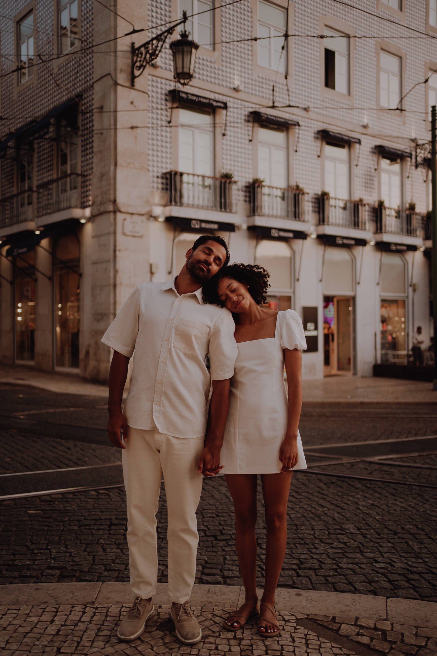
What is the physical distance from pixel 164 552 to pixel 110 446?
12.5 ft

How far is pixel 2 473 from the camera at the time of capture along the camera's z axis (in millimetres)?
6375

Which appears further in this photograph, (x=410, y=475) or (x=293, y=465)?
(x=410, y=475)

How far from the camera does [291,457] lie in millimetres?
3010

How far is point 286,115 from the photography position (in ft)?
62.9

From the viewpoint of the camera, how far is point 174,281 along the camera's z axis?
3.18 m

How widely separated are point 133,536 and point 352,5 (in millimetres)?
22321

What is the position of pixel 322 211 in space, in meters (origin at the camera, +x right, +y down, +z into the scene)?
(3.32, -3.71, 19.77)

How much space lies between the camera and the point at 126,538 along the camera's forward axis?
14.2 feet

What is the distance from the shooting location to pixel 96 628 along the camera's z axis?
295 centimetres

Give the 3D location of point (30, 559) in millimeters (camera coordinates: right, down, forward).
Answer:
(-1221, 1505, 4023)

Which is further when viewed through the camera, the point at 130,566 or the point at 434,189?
the point at 434,189

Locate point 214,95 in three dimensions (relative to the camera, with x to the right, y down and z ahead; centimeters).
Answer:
(-13, -661, 1766)

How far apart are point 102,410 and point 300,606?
8.70 m

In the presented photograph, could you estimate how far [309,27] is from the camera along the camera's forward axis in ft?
64.5

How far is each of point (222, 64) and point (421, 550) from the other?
644 inches

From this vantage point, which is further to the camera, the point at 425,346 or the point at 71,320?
the point at 425,346

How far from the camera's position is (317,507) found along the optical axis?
526 cm

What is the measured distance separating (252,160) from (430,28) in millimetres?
10493

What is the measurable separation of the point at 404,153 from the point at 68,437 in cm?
1789

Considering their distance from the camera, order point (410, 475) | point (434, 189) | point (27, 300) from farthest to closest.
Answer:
point (27, 300) > point (434, 189) > point (410, 475)

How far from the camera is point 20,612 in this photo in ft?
10.1

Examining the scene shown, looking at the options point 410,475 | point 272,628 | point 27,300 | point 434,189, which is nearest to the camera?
point 272,628
